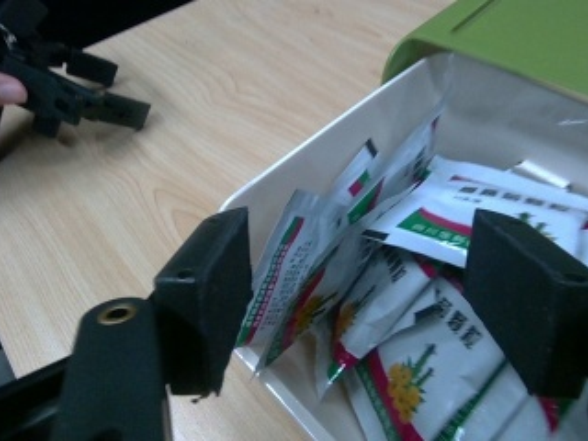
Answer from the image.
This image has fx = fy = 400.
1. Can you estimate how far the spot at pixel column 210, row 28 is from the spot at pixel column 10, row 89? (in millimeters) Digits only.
235
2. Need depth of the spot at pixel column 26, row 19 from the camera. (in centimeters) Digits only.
28.6
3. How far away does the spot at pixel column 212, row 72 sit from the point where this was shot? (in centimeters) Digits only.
39.6
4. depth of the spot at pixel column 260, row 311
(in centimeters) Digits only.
16.1
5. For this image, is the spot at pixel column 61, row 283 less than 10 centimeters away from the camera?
No
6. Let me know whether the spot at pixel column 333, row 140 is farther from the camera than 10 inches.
No
